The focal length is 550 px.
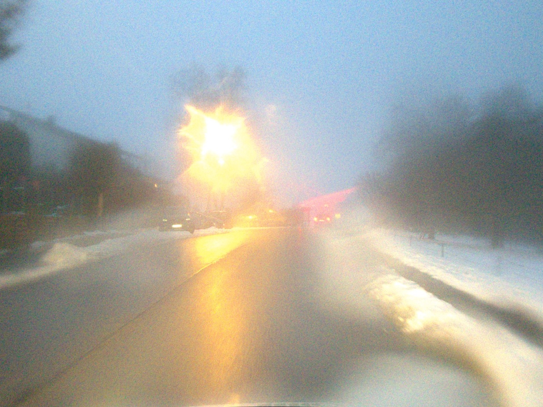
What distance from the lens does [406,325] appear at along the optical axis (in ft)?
22.9

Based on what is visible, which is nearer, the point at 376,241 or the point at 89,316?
the point at 89,316

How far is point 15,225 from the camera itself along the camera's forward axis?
16.4m

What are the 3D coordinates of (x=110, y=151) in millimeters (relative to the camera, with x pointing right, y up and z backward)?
(-8144, 2524, -27651)

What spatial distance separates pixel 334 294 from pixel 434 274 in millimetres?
2915

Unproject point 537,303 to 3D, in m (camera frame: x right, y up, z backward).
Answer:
(3.60, -1.29, -7.44)

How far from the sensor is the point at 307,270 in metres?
12.9

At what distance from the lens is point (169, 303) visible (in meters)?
8.43

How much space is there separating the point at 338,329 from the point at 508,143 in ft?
78.8

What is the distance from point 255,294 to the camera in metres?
9.38

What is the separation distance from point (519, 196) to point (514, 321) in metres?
20.1

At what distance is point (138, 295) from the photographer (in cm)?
902

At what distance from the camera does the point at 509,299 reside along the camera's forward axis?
26.1 feet

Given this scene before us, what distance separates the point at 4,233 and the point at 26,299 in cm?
784

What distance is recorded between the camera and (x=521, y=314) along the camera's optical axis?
7.25 meters

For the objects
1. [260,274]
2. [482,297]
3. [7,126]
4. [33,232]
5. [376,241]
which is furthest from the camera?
[7,126]

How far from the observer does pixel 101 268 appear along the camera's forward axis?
506 inches

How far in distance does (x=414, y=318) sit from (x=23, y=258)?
35.0 ft

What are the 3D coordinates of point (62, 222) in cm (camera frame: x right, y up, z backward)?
(-810, -70, -2129)

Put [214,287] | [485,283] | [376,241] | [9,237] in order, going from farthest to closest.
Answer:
1. [376,241]
2. [9,237]
3. [214,287]
4. [485,283]

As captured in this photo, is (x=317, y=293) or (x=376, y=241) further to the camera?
(x=376, y=241)

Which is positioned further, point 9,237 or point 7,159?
point 7,159

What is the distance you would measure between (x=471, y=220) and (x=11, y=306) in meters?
25.6
